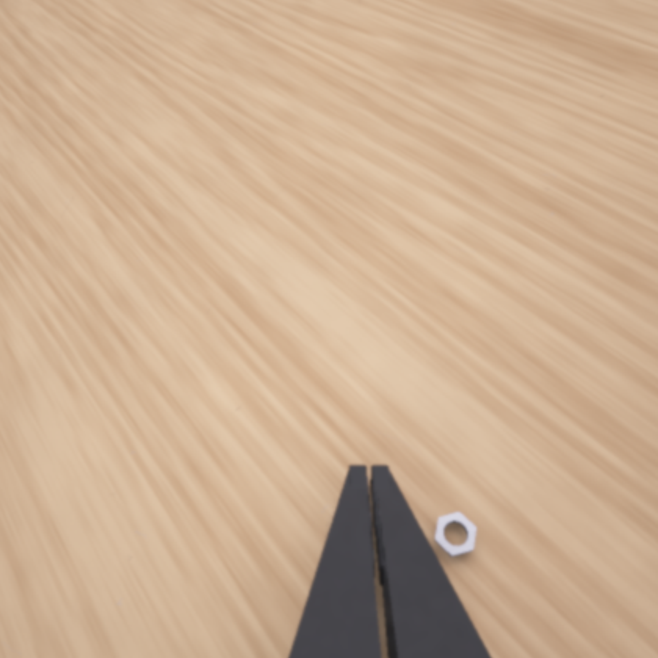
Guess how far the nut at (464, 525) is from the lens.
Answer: 12.6 cm.
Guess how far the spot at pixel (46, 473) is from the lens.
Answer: 15.9 cm.
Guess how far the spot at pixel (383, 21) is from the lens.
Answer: 25.5 cm.
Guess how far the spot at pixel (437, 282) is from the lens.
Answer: 17.0 cm.
